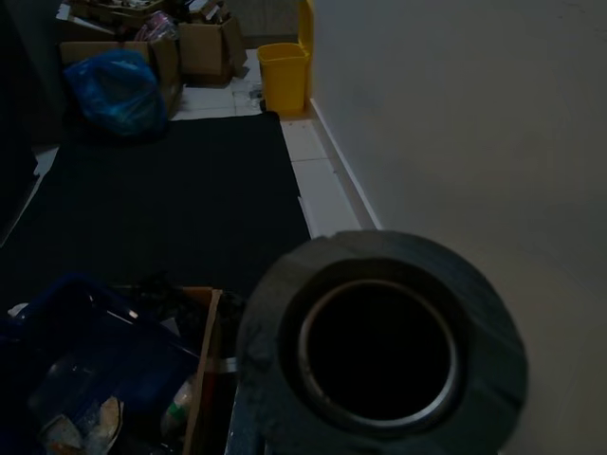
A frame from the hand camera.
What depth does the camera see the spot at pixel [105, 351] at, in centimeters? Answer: Maybe 68.3 centimeters.
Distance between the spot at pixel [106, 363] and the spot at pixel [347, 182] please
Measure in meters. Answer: I get 0.889 meters.
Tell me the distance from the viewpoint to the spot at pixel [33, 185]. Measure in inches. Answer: Estimated at 53.4 inches.
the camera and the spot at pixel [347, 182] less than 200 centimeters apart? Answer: Yep
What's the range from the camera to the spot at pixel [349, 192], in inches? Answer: I'd say 51.2 inches.
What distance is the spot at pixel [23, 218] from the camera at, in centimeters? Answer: It's roughly 121.8 centimeters from the lens.
